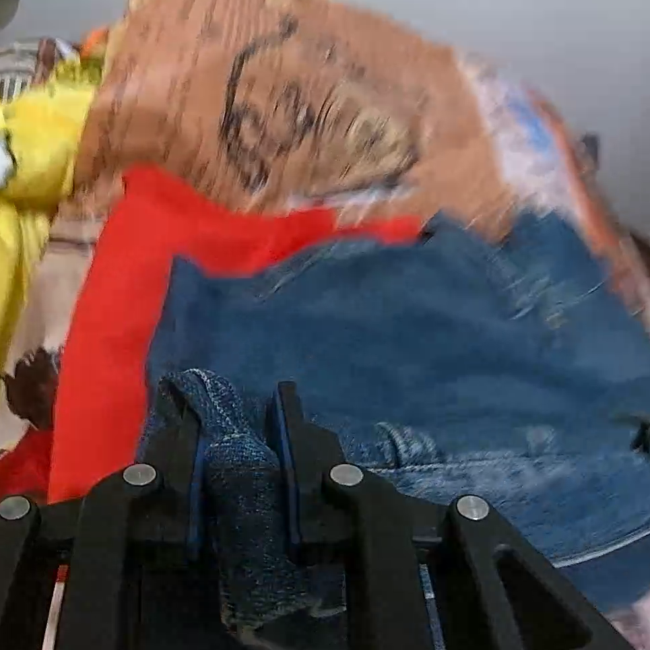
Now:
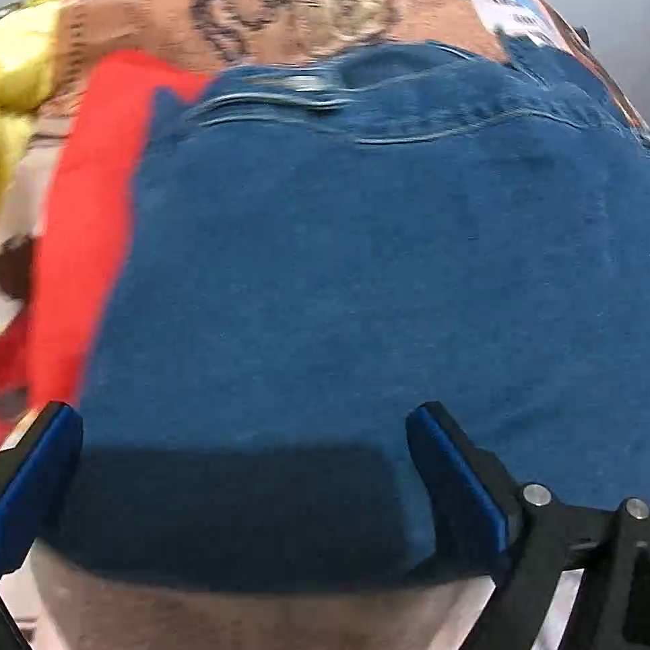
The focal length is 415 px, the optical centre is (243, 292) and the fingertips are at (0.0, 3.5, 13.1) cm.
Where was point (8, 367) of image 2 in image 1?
[17, 475]
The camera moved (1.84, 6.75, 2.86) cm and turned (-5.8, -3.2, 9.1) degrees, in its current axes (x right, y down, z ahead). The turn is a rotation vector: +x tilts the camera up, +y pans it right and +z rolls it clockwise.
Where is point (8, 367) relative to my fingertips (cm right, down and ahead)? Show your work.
In image 1: (17, 475)
Lens distortion: too large to triangulate
Depth by eye ≈ 18.8 cm
Right of the camera ≈ -12.2 cm
Down from the camera ≈ 3.9 cm
From the fingertips = (right, down, depth) − fingertips = (-12.2, 3.9, 18.8) − (0.0, 3.5, 13.1) = (-12.2, 0.4, 5.7) cm
Would the fingertips close on that exact spot? no
